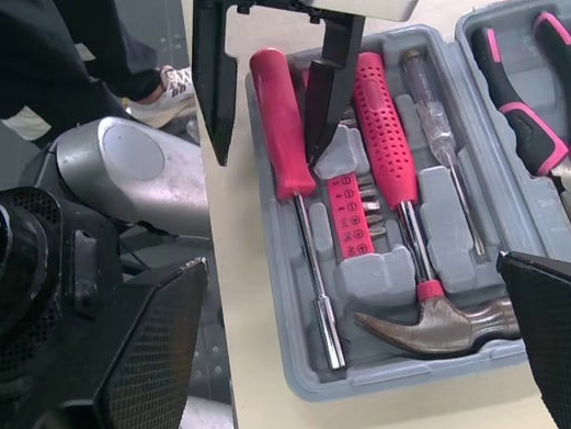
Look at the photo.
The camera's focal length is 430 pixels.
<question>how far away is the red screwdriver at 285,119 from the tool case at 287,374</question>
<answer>About 13.1 cm apart.</answer>
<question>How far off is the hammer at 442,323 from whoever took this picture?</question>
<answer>It's roughly 18.8 cm from the lens.</answer>
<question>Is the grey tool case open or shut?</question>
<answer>Open</answer>
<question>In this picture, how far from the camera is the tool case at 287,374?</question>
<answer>Its depth is about 19.6 cm.</answer>
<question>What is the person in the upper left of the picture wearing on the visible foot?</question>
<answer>The person is wearing a light-coloured sneaker.</answer>
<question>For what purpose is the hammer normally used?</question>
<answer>Driving in nails</answer>
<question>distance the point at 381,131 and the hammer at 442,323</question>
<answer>Best guess: 10.7 cm.</answer>
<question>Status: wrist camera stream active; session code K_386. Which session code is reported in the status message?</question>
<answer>The reported session code is K_386.</answer>
